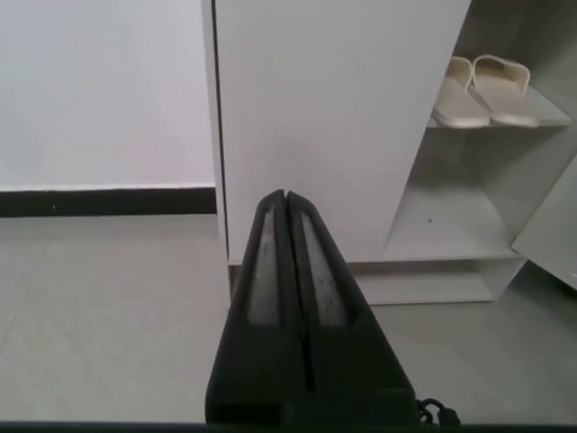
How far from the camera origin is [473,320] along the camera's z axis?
0.778 m

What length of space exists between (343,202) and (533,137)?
35.4 centimetres

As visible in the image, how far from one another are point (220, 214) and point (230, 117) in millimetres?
150

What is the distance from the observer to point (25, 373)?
62.1 cm

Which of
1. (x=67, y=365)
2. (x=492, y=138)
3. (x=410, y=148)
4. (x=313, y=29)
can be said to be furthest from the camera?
(x=492, y=138)

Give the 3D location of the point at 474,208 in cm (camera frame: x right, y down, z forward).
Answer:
(34.4, -1.4, 76.9)

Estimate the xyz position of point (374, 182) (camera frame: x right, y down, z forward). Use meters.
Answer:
(0.115, -0.047, 0.558)

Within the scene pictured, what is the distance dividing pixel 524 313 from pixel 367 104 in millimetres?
586

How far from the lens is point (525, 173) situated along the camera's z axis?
69.4cm

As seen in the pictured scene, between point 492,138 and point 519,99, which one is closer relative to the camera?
point 519,99

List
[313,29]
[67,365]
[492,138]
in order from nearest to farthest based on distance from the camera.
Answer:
1. [313,29]
2. [67,365]
3. [492,138]

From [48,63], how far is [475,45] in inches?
30.31

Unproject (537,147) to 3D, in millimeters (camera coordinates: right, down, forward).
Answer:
(398, -111, 669)

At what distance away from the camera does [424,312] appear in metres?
0.783

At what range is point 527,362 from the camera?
2.396ft

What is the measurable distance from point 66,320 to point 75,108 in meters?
0.407

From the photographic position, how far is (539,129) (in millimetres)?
667

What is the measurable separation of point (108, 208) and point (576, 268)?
89.2 centimetres

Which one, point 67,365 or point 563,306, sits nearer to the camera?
point 67,365

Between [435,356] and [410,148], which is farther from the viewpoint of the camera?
[435,356]

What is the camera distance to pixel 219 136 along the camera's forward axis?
0.468 meters

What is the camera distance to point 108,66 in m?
0.684

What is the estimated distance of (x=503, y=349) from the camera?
0.744 meters
